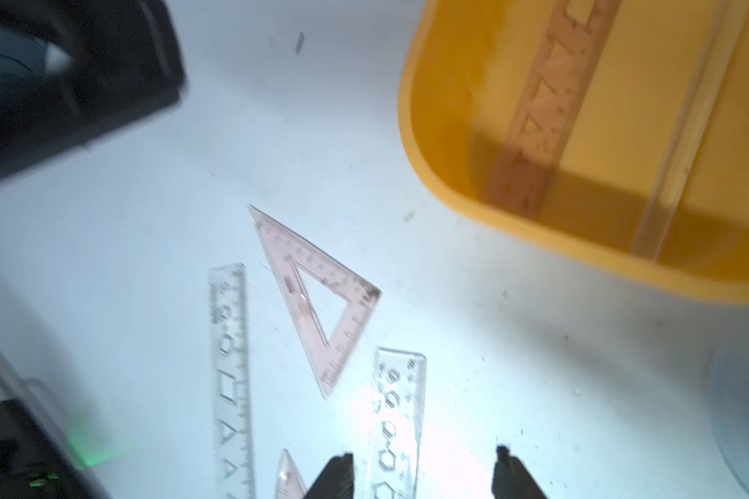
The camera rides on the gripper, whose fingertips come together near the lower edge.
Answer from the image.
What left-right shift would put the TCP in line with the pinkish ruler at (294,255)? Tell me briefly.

8.4 centimeters left, approximately.

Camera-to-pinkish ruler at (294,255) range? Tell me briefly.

Maybe 22.6 centimeters.

